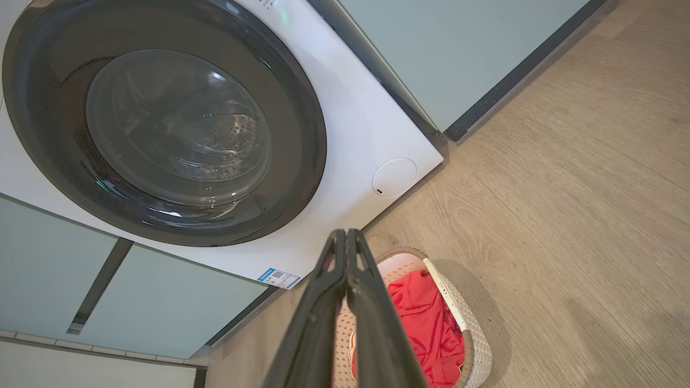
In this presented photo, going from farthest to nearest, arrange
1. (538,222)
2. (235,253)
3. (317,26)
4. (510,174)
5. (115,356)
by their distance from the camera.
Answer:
(115,356)
(235,253)
(510,174)
(538,222)
(317,26)

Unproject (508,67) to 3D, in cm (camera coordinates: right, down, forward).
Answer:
(35.0, -26.6, 55.1)

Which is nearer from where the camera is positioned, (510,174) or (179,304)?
(510,174)

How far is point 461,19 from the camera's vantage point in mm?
474

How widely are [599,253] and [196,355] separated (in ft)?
4.322

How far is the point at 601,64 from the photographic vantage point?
1.677 feet

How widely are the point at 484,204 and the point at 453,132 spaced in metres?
0.191

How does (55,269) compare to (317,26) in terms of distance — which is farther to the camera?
(55,269)

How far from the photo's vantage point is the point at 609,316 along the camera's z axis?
341mm

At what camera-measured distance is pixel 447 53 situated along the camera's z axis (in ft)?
1.658

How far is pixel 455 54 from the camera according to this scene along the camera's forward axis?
1.669 feet

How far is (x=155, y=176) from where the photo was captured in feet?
1.711

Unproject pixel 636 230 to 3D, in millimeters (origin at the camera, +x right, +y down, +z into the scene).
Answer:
(427, 56, 363)

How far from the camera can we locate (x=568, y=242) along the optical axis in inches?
16.49

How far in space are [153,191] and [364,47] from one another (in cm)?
49.7

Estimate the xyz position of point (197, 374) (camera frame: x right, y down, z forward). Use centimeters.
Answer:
(-57.9, 72.5, 102.5)

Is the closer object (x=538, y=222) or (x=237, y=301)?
(x=538, y=222)

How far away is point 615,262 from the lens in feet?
1.196

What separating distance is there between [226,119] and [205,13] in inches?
7.03

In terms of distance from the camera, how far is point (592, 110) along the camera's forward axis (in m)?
0.487

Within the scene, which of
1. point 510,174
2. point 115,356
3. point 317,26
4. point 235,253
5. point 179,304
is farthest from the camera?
point 115,356

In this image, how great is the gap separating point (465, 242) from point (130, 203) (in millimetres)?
678

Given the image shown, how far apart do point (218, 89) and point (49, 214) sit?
443 millimetres
